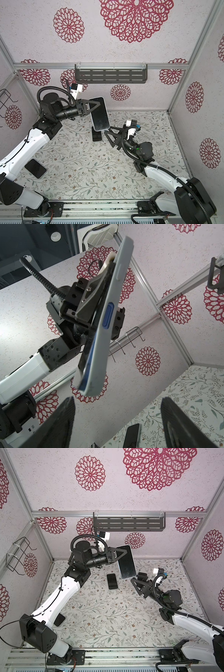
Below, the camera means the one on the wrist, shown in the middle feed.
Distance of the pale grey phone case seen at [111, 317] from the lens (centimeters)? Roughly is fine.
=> It's 9 centimeters away.
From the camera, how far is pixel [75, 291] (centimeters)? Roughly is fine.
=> Roughly 21 centimeters from the viewpoint.
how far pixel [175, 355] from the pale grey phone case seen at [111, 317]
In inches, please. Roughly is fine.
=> My estimate is 34 inches.
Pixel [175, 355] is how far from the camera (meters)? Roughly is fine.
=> Pixel [175, 355] sits about 0.82 meters away.
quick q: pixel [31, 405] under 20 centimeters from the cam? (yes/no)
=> No
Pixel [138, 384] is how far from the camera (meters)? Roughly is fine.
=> That's 0.77 meters.
